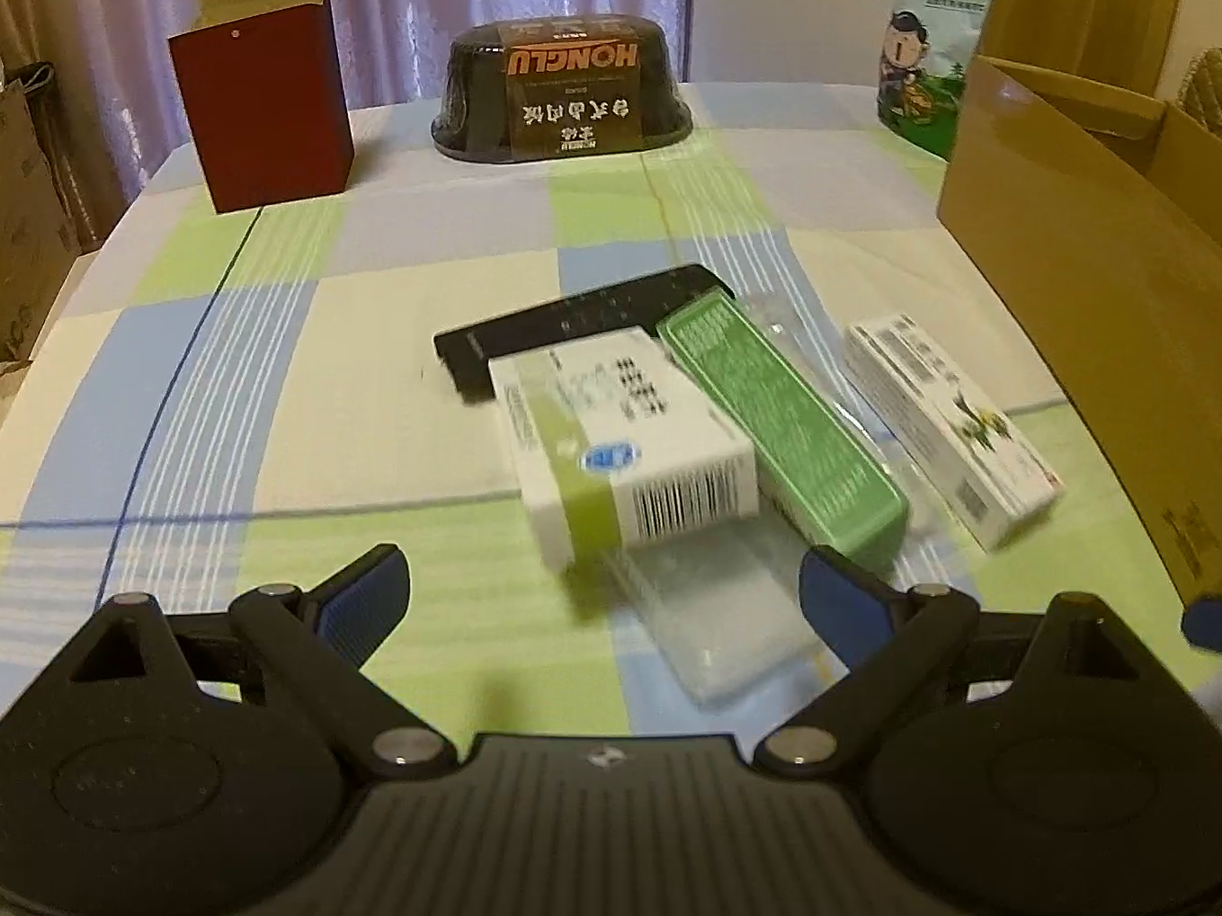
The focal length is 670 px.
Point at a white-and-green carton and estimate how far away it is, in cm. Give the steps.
Location: (631, 447)
Edges: (515, 468), (722, 409)
Size in pixels = √((722 − 515)² + (468 − 409)²) = 215 px
Actual size ≈ 7.0 cm
Depth = focal length × actual size / size in pixels = 670 × 7.0 / 215 = 21.8 cm
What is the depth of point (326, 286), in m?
0.370
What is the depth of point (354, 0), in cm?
118.3
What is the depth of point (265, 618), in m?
0.083
